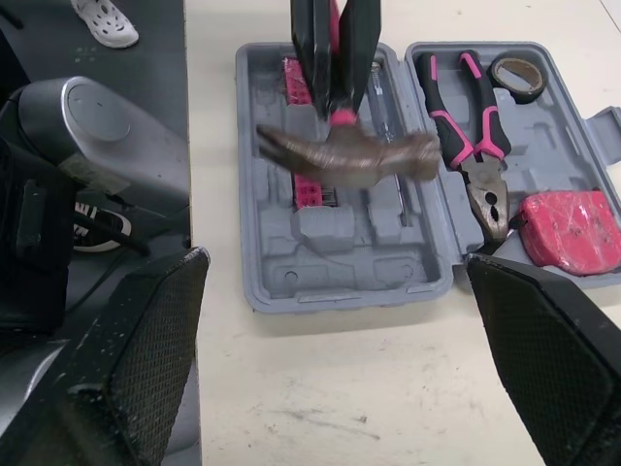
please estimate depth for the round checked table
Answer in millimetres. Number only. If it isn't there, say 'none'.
none

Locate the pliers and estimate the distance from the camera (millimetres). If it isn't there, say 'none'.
(484, 186), 246 mm

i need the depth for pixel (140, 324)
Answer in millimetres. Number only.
63

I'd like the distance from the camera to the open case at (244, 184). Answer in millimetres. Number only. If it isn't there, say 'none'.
236

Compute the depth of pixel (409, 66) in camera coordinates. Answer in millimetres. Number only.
281

